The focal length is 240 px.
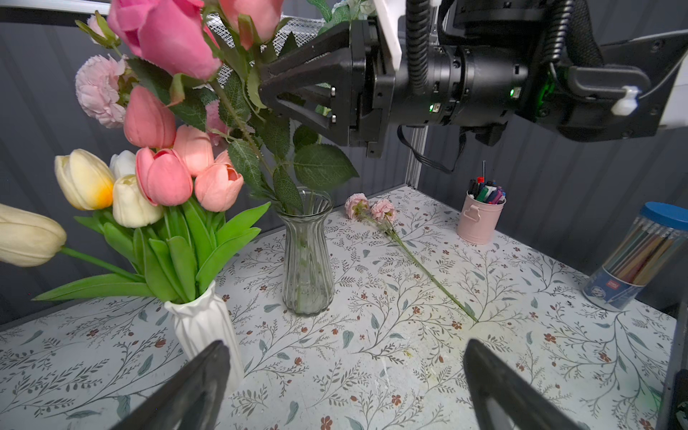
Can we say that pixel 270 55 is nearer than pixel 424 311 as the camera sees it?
Yes

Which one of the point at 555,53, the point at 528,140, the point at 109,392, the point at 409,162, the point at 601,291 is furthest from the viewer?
the point at 409,162

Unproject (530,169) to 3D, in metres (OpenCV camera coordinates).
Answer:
(0.515, -0.116, 0.666)

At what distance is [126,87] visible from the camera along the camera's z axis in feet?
0.887

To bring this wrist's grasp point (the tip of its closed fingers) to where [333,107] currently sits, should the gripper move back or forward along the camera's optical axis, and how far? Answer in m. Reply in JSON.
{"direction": "forward", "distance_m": 0.082}

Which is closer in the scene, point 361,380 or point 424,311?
point 361,380

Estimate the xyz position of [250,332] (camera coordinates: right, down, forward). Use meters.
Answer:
(-0.166, 0.196, 0.427)

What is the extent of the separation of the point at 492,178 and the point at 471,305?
1.417ft

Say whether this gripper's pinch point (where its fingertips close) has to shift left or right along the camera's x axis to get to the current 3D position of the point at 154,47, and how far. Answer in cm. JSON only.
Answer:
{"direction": "left", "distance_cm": 10.6}

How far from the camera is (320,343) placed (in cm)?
41.6

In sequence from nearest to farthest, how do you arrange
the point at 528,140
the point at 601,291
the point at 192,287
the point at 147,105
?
the point at 147,105, the point at 192,287, the point at 601,291, the point at 528,140

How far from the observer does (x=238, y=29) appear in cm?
17.9

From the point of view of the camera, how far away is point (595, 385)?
0.373 m

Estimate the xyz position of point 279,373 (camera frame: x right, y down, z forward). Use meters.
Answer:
(-0.100, 0.231, 0.374)

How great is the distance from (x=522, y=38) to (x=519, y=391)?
213mm

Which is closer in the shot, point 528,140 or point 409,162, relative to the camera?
point 528,140

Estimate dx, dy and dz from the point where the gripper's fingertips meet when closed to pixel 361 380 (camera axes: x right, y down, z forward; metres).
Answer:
(0.027, 0.189, 0.275)

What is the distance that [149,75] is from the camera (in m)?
0.154

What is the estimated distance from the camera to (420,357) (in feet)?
1.320

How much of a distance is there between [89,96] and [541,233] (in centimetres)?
95.2

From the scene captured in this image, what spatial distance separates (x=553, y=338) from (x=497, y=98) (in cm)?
46.9

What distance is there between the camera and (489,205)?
0.601 m

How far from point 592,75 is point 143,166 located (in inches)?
12.41

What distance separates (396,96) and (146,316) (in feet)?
1.801

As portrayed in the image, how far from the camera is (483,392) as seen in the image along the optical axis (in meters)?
0.082

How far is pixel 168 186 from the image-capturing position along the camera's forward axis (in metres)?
0.188

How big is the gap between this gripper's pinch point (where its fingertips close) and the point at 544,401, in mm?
62
